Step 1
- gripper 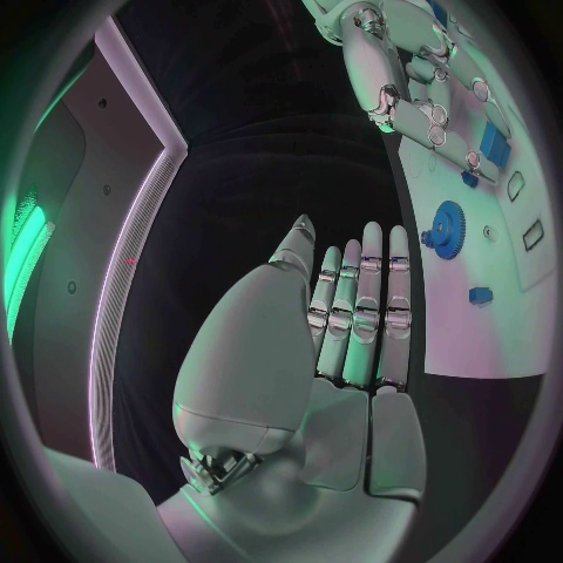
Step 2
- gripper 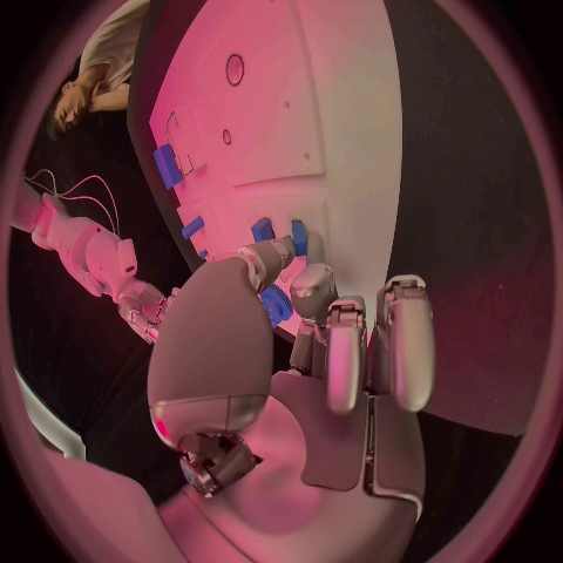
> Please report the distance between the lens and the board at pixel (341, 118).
Close to 0.073 m.
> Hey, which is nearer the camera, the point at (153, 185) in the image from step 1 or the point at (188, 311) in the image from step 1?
The nearer one is the point at (188, 311) in the image from step 1.
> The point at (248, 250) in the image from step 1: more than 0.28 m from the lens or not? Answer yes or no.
yes
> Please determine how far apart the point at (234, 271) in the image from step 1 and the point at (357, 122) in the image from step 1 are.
I get 0.914 m.
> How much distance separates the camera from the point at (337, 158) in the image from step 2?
It's 0.090 m away.
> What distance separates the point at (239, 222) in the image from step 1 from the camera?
The depth is 0.697 m.
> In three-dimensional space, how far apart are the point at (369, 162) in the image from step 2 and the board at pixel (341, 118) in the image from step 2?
Straight line: 0.028 m.
